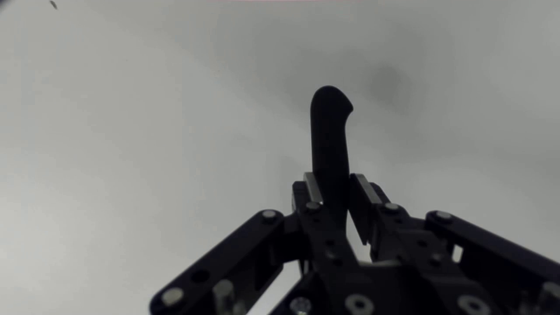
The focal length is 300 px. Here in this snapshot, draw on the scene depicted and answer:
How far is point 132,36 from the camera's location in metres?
0.22

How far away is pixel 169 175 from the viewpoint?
0.742 feet

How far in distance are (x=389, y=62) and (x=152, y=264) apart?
0.763 feet

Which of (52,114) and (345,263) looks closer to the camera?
(345,263)

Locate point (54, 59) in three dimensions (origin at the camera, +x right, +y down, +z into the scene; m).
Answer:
(-0.166, -0.074, 0.226)

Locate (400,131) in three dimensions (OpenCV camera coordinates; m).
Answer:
(0.091, -0.019, 0.217)

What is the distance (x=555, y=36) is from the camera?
211 mm

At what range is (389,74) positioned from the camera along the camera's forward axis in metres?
0.22

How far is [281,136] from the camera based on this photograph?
22.1 centimetres

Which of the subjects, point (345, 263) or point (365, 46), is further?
point (365, 46)

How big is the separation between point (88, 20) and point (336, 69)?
0.616 feet

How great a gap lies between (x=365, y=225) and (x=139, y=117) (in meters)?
0.18

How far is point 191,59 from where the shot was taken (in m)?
0.22

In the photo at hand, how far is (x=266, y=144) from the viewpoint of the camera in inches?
8.72

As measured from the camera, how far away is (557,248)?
216mm

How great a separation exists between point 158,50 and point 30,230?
0.563 ft

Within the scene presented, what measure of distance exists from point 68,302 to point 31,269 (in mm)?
39

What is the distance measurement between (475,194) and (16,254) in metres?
0.35

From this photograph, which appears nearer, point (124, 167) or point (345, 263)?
point (345, 263)

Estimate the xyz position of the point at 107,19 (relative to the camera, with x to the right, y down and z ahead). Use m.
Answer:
(-0.125, -0.102, 0.223)

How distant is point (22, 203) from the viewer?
0.763 ft
